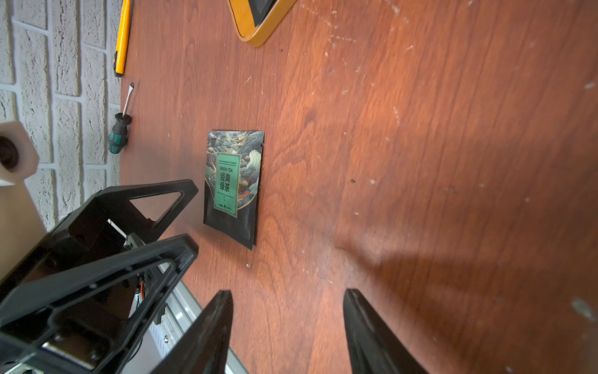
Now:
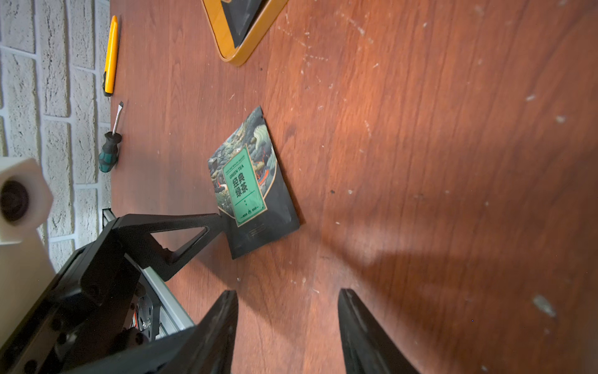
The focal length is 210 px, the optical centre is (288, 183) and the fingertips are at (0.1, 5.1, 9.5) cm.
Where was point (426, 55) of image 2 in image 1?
[469, 37]
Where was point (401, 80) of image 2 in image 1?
[438, 63]
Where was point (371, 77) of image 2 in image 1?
[404, 60]
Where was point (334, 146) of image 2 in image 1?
[358, 133]
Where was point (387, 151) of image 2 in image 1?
[417, 140]
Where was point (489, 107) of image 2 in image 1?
[538, 94]
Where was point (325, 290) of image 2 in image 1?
[339, 280]
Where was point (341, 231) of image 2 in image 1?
[360, 222]
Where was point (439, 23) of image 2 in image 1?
[487, 2]
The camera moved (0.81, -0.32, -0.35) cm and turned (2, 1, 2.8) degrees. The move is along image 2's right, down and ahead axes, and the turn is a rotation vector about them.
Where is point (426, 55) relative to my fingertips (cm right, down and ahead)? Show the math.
In image 1: (469, 37)
Lens distortion: small
Without the rotation = (469, 37) rotated by (-2, -1, -2.8) degrees = (452, 41)
Disparity in x = 452 - 426 = 26 px
Pixels from centre = 452 - 288 = 164 px
Depth = (focal length · move right - pixels from centre · move ahead) / disparity = (210 · 0.81 - 164 · (-0.35)) / 26 = (170.1 - (-57.4)) / 26 = 227.5 / 26 = 8.8 cm
Right of the camera ≈ 5.7 cm
Down from the camera ≈ -5.0 cm
From the fingertips = (right, down, depth) - fingertips = (5.7, -5.0, 8.8) - (0.1, 5.1, 9.5) = (5.6, -10.1, -0.7) cm
Would the fingertips close on that exact spot? no
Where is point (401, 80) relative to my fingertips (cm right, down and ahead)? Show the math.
In image 1: (438, 63)
Lens distortion: small
Without the rotation = (438, 63) rotated by (-2, -1, -2.8) degrees = (424, 67)
Disparity in x = 424 - 401 = 23 px
Pixels from centre = 424 - 288 = 136 px
Depth = (focal length · move right - pixels from centre · move ahead) / disparity = (210 · 0.81 - 136 · (-0.35)) / 23 = (170.1 - (-47.6)) / 23 = 217.7 / 23 = 9.5 cm
Right of the camera ≈ 5.1 cm
Down from the camera ≈ -4.3 cm
From the fingertips = (right, down, depth) - fingertips = (5.1, -4.3, 9.5) - (0.1, 5.1, 9.5) = (5.0, -9.4, 0.0) cm
Would the fingertips close on that exact spot? no
